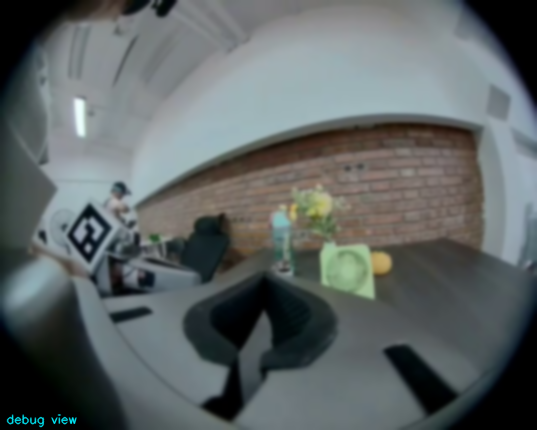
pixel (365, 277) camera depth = 24 cm
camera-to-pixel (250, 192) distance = 89 cm
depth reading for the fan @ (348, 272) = 26 cm
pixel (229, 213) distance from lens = 99 cm
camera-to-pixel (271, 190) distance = 82 cm
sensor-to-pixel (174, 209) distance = 142 cm
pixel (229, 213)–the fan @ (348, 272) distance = 89 cm
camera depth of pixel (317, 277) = 41 cm
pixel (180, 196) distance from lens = 133 cm
